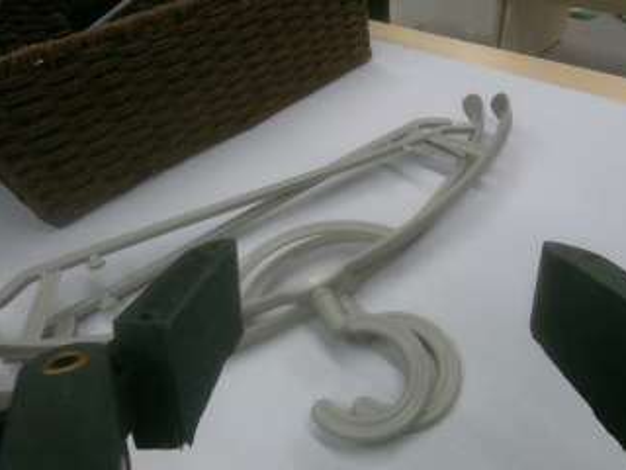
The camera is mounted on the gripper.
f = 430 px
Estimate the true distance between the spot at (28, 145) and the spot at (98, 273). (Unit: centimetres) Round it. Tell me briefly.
That's roughly 10 centimetres.

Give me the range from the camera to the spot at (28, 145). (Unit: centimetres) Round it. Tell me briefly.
31 centimetres or so.

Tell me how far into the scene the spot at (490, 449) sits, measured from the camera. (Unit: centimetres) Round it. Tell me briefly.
The depth is 18 centimetres.

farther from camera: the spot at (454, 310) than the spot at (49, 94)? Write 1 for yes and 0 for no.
0

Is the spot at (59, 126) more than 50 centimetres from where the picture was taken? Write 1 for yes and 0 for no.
0

